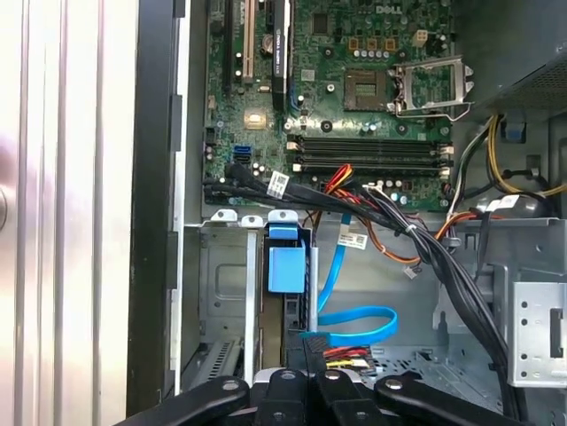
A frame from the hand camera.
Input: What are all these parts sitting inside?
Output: They're inside an open metal computer case.
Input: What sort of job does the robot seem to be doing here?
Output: It seems to be working on the inside of a desktop computer, perhaps taking it apart or putting it together.
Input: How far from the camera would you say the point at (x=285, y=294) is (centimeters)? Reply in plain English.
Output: I'd say 20.9 cm.
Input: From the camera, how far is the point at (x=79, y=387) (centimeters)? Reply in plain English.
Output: Approximately 35.8 cm.
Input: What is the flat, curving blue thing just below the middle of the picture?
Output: It's a blue cable.
